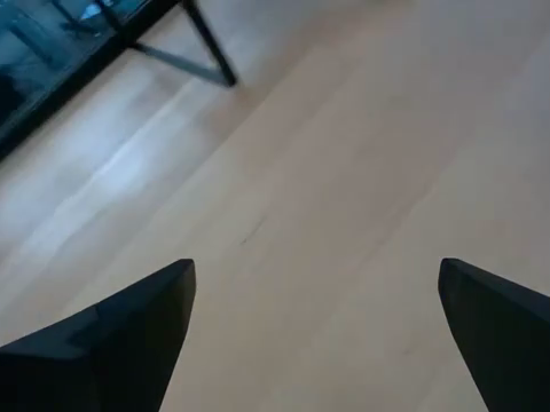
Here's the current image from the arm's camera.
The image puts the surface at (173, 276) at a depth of ninety-two millimetres.
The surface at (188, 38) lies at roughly three hundred seventy-three millimetres from the camera.
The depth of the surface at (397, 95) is two hundred twenty-eight millimetres.
